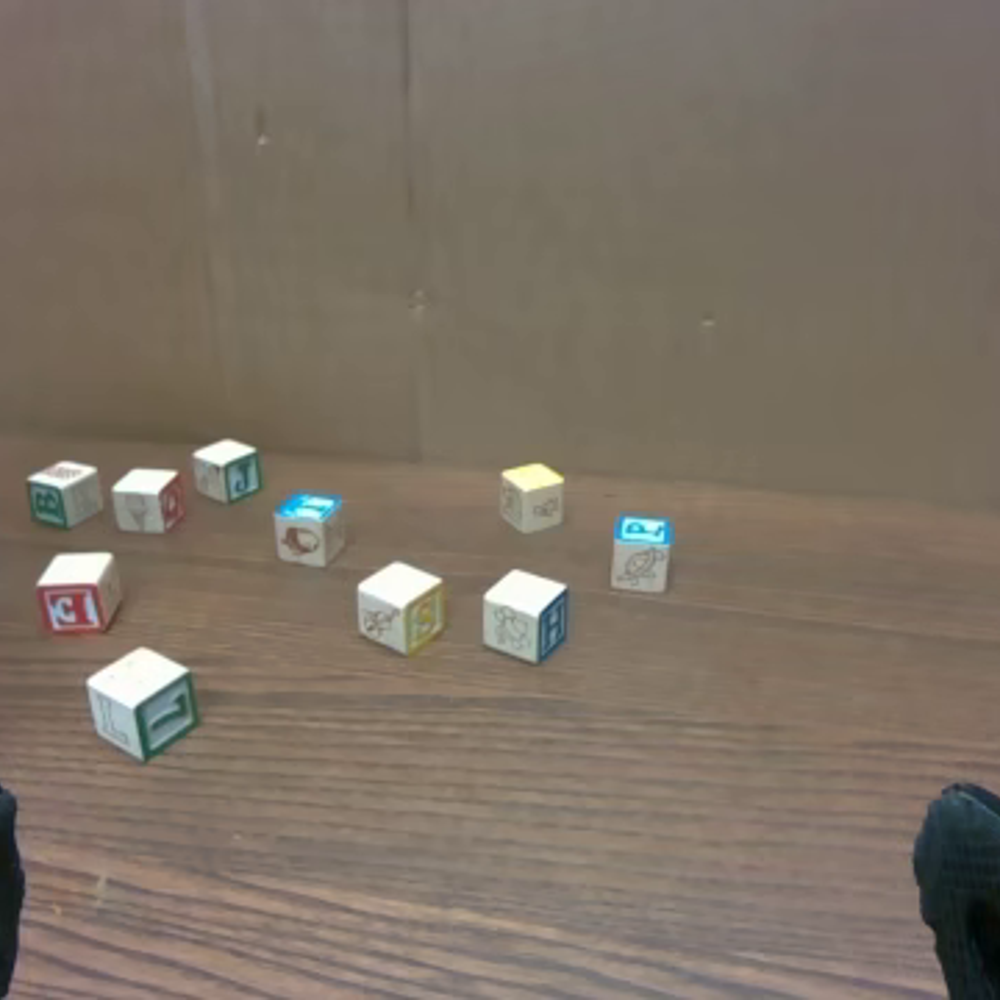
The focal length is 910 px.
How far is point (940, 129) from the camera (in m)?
0.509
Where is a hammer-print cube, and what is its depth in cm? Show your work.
Position in the image: (81, 581)
Opposite edges: (79, 554), (79, 631)
Apparent span = 631 - 554 = 77 px
Real span ≈ 3.9 cm
Depth = focal length × real span / apparent span = 910 × 3.9 / 77 = 46.1 cm
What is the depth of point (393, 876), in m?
0.318
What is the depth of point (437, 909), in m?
0.306
